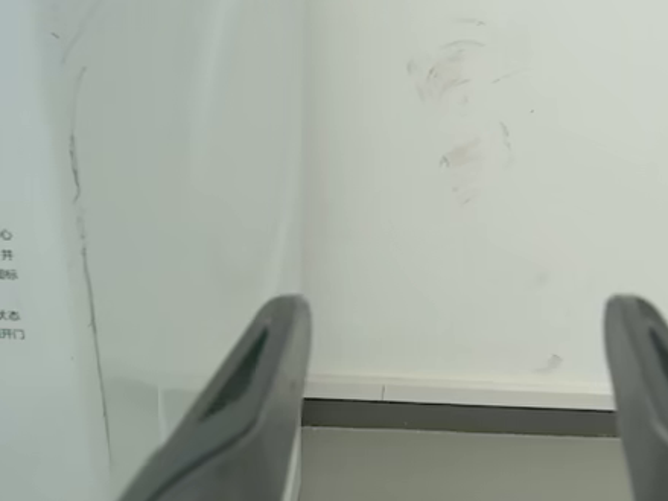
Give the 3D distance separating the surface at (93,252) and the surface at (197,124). 13.3 cm
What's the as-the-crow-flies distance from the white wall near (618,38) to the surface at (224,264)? 56.9 cm
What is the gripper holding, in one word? Nothing
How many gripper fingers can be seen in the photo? Two gripper fingers can be seen.
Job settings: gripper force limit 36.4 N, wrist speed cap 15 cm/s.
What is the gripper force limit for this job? 36.4 N
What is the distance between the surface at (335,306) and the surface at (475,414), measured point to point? 23.4 cm
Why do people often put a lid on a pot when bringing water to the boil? A lid traps heat, so the water boils sooner.
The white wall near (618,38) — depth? 79.8 cm
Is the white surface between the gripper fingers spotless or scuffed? It is scuffed, with several dark smudges on it.
